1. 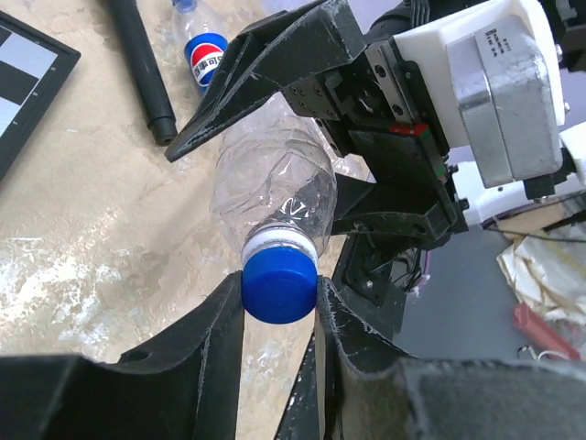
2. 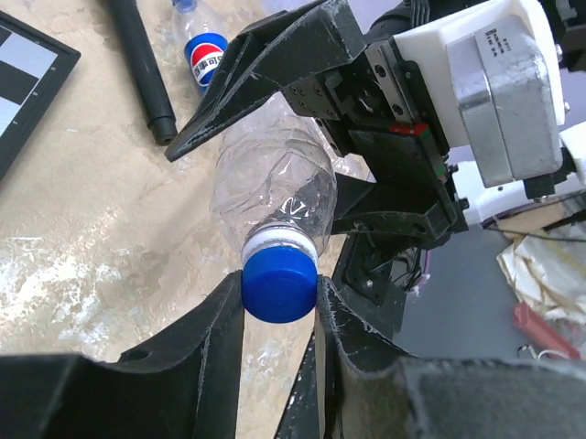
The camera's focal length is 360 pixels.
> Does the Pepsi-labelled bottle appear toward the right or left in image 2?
left
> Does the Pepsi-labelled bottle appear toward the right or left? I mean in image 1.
left
